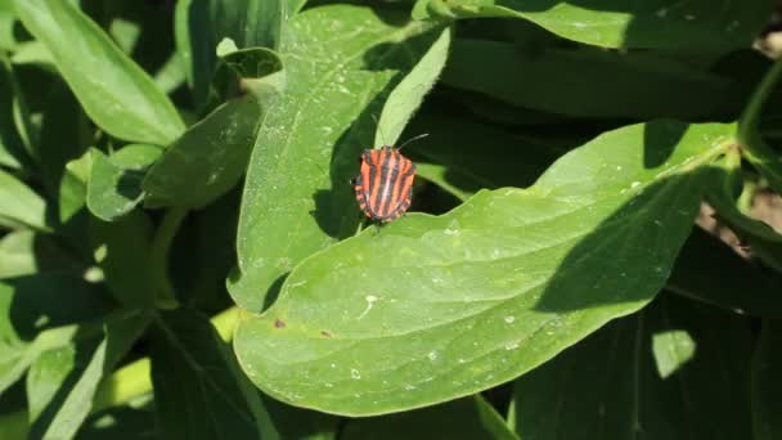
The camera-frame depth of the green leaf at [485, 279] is 21.7cm.
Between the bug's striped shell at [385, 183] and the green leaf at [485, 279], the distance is 1.9cm.
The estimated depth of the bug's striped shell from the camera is 22.1cm.
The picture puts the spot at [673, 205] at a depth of 22.4cm.
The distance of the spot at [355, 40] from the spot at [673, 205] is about 5.6cm.
